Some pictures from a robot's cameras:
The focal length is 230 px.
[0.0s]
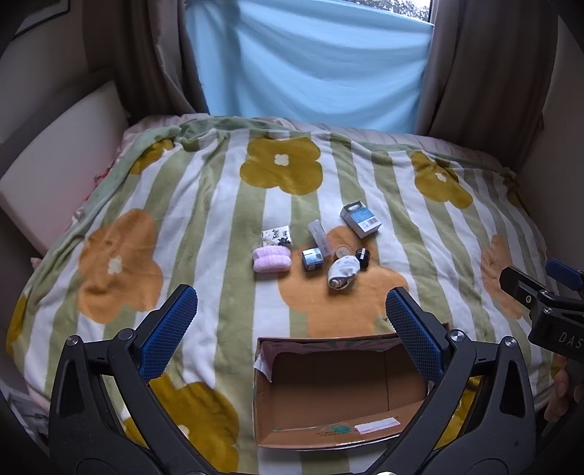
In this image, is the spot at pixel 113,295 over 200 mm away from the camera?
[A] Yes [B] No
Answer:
[A] Yes
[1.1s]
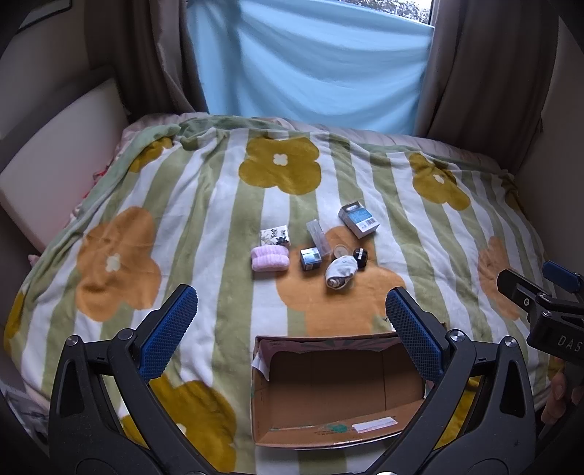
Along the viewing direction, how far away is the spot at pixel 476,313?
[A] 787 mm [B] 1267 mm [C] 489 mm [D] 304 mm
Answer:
[D] 304 mm
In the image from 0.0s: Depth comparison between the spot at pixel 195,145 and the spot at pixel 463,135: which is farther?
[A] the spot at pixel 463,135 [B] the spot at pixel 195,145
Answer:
[A] the spot at pixel 463,135
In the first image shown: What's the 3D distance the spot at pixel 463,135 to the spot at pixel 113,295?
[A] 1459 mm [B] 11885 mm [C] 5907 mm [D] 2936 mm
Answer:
[A] 1459 mm
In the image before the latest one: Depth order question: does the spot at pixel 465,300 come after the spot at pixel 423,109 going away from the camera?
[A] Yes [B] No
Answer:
[B] No
